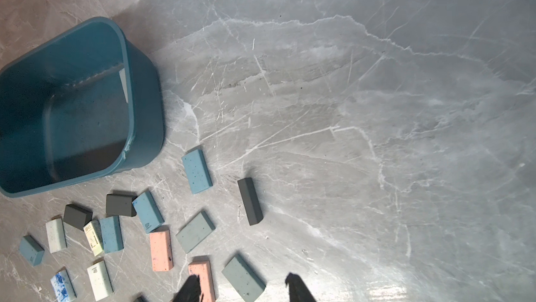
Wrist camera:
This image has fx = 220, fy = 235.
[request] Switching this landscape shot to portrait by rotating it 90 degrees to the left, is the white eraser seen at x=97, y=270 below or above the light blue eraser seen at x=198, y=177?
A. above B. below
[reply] B
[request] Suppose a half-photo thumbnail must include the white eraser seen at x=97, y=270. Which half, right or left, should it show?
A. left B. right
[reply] A
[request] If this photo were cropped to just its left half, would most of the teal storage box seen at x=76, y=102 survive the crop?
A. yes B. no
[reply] A
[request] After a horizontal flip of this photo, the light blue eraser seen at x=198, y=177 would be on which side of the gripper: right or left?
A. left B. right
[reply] B
